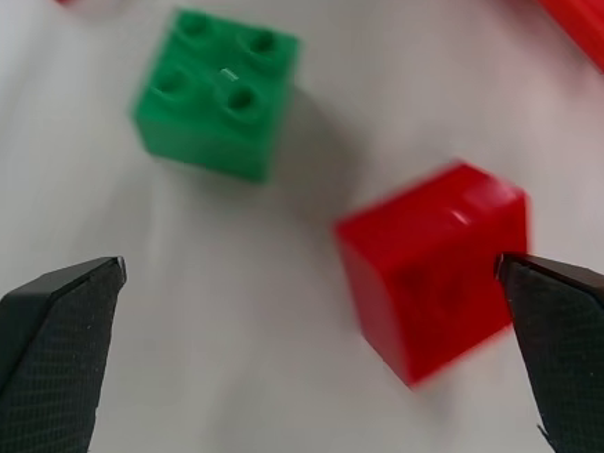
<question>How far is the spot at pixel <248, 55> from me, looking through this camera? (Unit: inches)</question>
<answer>5.1 in.</answer>
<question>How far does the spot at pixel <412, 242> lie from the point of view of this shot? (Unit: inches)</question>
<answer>Looks like 4.2 in.</answer>
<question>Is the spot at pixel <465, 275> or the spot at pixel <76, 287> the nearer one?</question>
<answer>The spot at pixel <76, 287> is in front.</answer>
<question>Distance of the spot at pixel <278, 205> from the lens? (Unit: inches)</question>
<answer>Approximately 5.7 in.</answer>
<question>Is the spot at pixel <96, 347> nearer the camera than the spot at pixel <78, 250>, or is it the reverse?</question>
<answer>The spot at pixel <96, 347>.</answer>
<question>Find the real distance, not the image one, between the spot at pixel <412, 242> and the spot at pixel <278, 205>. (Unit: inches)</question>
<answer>1.9 in</answer>
